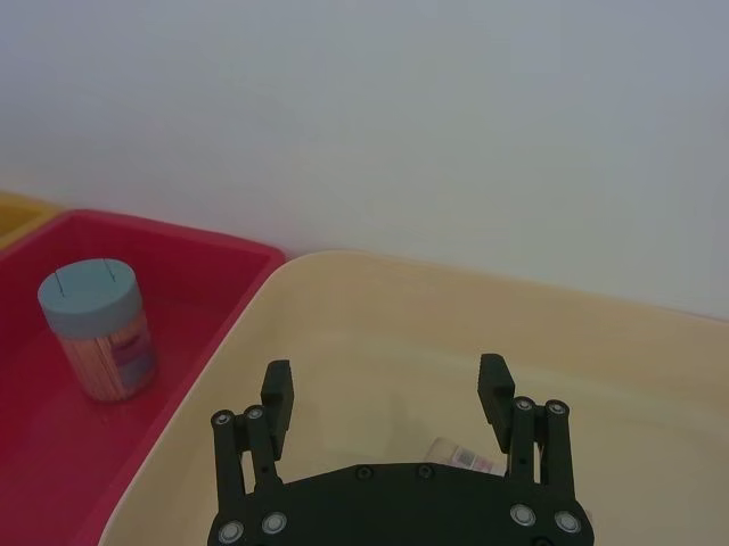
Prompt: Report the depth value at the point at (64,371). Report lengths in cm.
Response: 29.8 centimetres

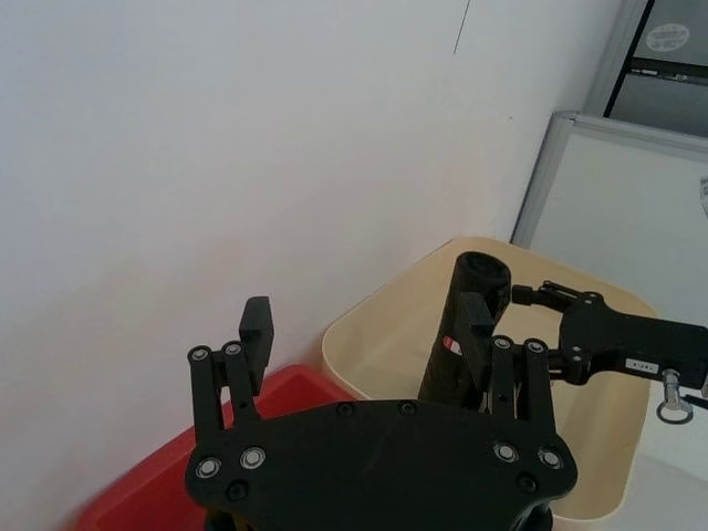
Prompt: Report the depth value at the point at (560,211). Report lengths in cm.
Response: 85.8 centimetres

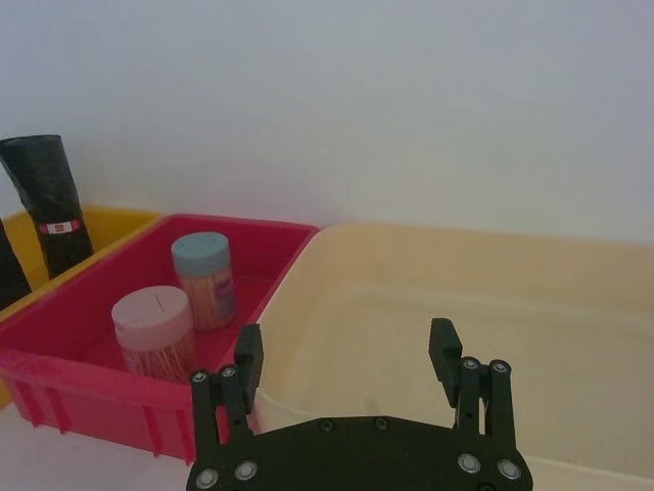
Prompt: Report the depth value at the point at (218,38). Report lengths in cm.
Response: 38.0 centimetres

